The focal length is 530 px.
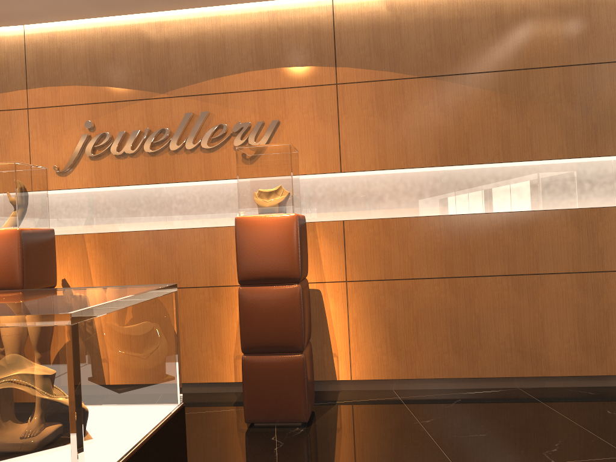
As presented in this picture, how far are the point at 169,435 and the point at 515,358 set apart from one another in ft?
11.6

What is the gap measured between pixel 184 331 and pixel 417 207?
2261mm

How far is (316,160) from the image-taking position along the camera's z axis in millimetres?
4515

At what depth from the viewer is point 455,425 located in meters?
3.63

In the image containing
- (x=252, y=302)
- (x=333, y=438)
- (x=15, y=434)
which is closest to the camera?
(x=15, y=434)

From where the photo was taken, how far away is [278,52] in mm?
4547

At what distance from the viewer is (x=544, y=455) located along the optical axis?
3.11 meters

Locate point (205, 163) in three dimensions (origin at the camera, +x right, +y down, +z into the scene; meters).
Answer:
(-0.89, -0.59, 4.62)

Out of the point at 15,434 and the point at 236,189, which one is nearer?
the point at 15,434

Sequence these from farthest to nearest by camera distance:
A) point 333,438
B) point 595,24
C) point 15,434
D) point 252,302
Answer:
point 595,24
point 252,302
point 333,438
point 15,434

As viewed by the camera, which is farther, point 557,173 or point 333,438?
point 557,173

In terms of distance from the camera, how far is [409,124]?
4428mm

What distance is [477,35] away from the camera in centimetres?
436

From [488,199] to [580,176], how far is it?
734 millimetres

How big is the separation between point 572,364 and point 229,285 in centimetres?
289

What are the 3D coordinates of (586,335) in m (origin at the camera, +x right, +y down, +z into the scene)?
(2.23, 0.84, 4.28)

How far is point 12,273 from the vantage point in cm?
395

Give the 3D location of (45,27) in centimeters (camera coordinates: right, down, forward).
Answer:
(-235, -182, 478)

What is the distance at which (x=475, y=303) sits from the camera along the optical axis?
14.3ft

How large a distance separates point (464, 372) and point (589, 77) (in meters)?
2.57

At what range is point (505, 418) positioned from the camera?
372 cm

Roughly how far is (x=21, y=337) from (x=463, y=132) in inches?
154
